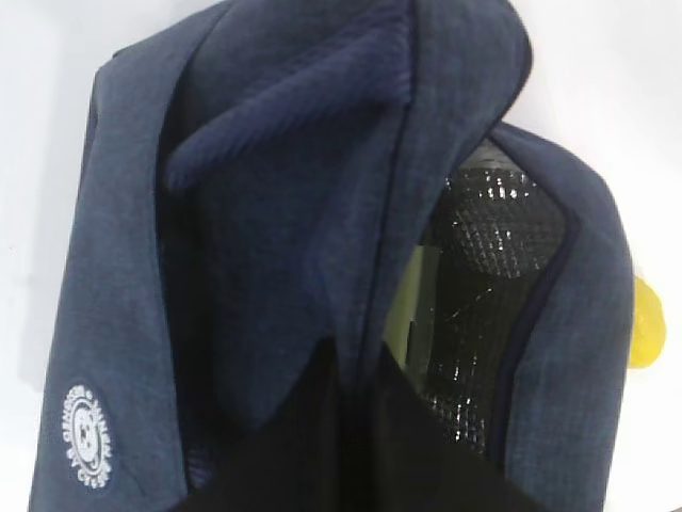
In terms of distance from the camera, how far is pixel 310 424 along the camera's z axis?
3.22 inches

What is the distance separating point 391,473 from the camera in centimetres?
6.9

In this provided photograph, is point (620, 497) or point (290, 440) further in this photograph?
point (620, 497)

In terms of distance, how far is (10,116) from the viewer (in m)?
0.278

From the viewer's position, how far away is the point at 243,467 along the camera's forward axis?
0.070 meters

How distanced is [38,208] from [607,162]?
335mm

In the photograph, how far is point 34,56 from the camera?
27.9cm

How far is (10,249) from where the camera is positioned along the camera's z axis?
11.05 inches

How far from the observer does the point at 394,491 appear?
0.065 meters

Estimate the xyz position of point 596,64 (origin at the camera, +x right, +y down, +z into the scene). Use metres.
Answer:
(0.159, -0.108, 0.329)

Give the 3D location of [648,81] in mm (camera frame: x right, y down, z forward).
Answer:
(195, -100, 335)

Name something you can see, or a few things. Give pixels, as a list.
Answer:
- fabric [268, 213]

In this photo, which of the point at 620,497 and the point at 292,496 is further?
the point at 620,497

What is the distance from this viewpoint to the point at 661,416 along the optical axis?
0.349 m

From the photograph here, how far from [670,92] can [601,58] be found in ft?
0.174

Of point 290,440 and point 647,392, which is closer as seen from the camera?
point 290,440

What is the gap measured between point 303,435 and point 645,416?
1.148ft

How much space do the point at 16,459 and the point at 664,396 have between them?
39.3 centimetres
